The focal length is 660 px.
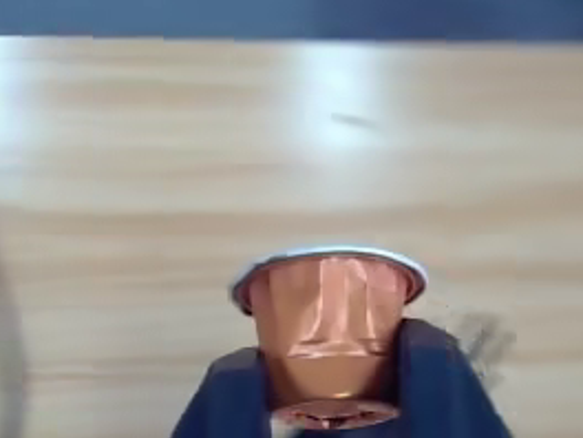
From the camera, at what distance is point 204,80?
54.0cm

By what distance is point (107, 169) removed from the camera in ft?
1.61

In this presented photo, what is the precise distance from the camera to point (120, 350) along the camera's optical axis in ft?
1.36

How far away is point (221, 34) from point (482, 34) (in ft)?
2.06

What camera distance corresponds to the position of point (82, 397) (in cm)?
39.5

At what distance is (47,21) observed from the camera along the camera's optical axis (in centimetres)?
167.4

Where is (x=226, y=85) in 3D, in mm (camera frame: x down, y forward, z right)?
(-98, 538, -49)

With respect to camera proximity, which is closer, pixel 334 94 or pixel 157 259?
pixel 157 259

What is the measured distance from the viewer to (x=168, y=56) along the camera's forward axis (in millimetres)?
552

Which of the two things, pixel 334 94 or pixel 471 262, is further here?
pixel 334 94

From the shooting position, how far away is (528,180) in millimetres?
501

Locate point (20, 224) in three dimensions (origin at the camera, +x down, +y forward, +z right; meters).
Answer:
(0.005, 0.462, -0.182)

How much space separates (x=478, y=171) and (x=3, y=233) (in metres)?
0.34

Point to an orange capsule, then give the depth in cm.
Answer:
(325,326), 10.8 cm

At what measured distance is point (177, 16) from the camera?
170.5 cm

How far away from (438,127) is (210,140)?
0.17 meters

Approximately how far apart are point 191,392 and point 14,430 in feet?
0.35

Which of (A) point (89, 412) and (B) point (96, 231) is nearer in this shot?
(A) point (89, 412)
